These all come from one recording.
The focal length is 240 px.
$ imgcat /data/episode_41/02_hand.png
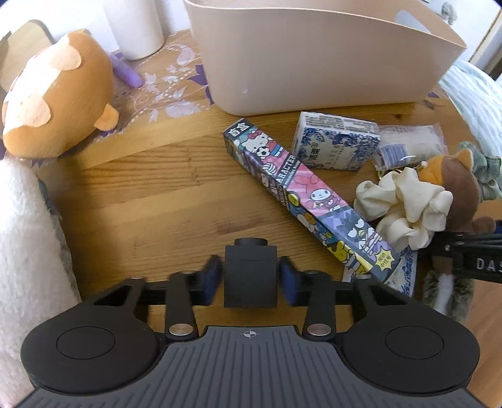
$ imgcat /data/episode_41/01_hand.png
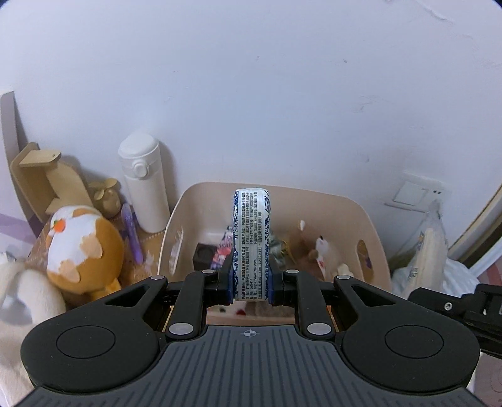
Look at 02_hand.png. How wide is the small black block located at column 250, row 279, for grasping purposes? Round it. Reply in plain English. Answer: Maybe 0.03 m.
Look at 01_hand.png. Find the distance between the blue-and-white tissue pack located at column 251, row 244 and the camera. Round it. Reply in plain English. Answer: Its depth is about 0.13 m.
